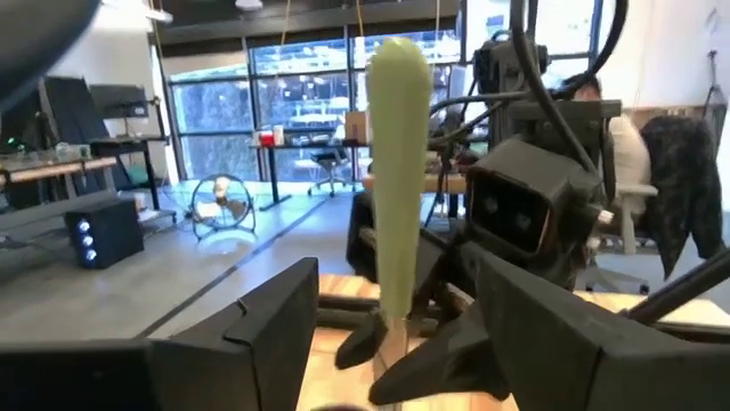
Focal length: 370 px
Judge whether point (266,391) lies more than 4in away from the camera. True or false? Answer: false
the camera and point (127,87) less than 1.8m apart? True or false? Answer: false
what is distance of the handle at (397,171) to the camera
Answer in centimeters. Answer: roughly 9.9cm
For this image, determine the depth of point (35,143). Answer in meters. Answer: roughly 3.219m
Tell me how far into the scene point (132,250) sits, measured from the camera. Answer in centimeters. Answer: roughly 321.7cm
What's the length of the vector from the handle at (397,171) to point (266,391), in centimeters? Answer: roughly 6.0cm
